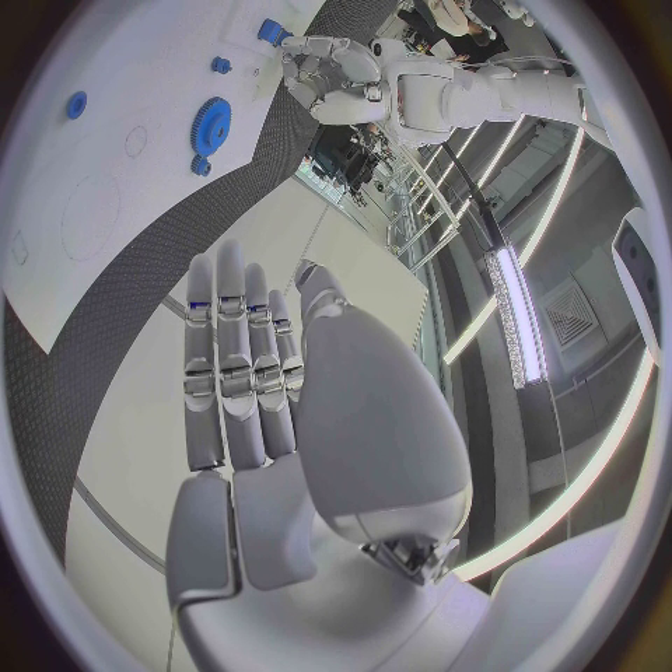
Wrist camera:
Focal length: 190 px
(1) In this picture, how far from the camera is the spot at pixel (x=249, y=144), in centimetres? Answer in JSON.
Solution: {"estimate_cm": 22.7}
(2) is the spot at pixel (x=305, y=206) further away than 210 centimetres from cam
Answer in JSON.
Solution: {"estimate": false}
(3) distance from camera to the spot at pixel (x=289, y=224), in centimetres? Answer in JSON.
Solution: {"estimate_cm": 105.5}
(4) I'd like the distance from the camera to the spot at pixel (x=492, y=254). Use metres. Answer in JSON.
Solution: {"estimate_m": 0.488}
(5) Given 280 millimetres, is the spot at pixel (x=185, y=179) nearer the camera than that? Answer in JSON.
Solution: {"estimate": true}
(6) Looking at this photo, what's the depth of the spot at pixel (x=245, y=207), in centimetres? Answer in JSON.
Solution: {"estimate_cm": 36.8}
